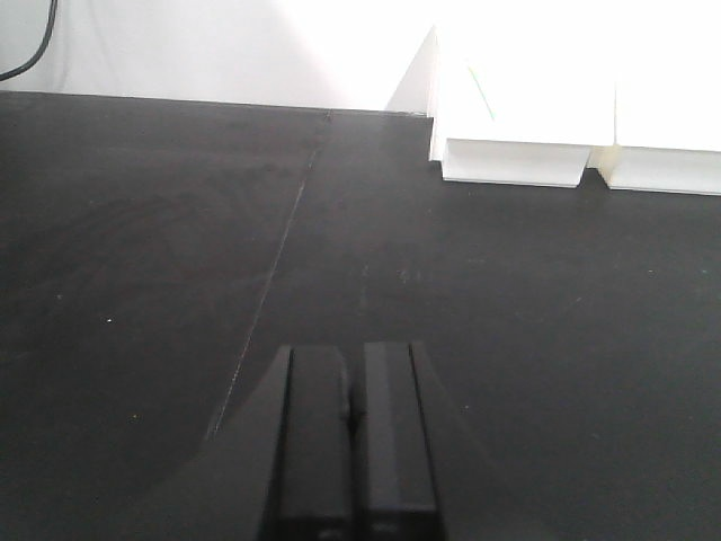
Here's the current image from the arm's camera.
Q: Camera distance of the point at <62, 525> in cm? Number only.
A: 24.6
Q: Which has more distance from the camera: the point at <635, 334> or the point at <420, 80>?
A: point at <420, 80>
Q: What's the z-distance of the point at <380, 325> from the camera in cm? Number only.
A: 36.6
